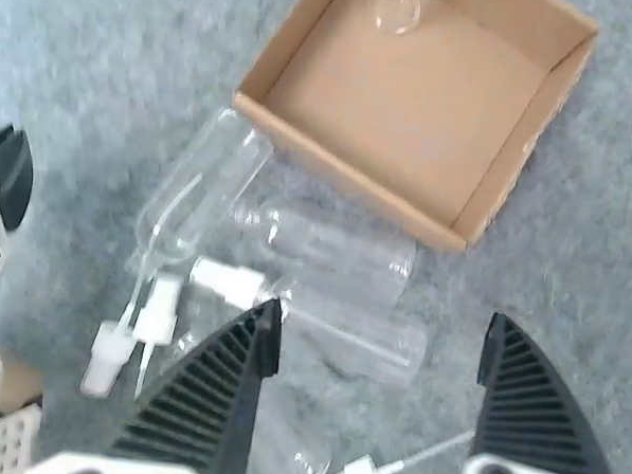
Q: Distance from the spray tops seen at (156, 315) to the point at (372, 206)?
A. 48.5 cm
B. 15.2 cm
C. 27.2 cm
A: B
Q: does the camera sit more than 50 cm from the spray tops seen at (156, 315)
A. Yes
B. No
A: B
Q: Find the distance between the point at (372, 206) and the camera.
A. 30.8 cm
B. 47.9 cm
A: A
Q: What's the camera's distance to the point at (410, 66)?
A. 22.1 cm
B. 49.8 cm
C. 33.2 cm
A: C
